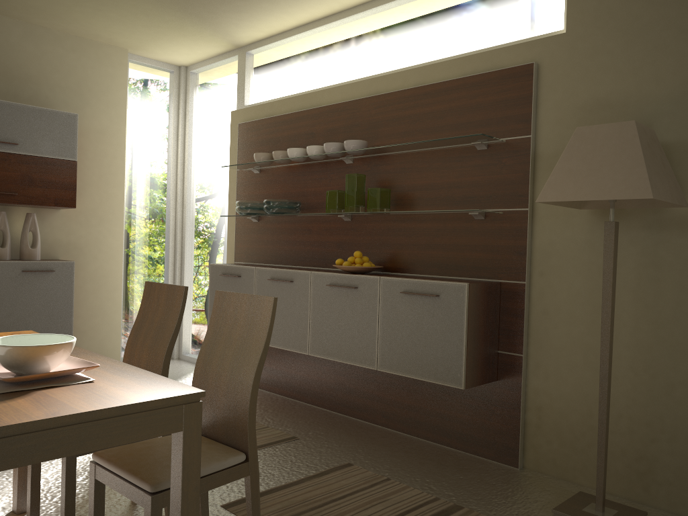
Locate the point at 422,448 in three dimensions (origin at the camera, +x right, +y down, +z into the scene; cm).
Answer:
(48, 116, 362)

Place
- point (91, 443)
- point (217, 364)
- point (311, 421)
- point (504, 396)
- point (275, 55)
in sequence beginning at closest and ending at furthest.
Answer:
point (91, 443)
point (217, 364)
point (504, 396)
point (311, 421)
point (275, 55)

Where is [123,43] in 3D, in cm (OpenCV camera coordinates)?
(-200, -195, 542)

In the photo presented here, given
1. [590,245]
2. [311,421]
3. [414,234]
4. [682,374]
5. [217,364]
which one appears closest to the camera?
[217,364]

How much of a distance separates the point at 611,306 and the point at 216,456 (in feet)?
6.01

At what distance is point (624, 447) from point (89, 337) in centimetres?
446

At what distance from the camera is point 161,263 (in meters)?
6.04

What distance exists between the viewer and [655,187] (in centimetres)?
243

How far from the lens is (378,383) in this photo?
4045mm

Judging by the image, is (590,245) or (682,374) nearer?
(682,374)

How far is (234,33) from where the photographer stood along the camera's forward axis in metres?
5.07

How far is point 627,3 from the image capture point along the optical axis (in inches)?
117

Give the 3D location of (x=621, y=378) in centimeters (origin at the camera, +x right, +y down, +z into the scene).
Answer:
(139, 60, 298)

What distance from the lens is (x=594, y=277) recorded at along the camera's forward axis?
10.1 feet

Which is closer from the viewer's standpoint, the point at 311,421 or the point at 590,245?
the point at 590,245

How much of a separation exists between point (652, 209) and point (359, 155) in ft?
6.18

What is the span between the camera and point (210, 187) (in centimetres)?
579

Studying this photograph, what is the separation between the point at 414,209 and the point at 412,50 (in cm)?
114

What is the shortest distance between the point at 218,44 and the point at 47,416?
15.2 ft

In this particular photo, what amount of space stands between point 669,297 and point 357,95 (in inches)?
96.6

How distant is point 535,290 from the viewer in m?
3.30

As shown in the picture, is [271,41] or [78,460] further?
[271,41]

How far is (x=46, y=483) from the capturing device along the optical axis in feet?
9.60
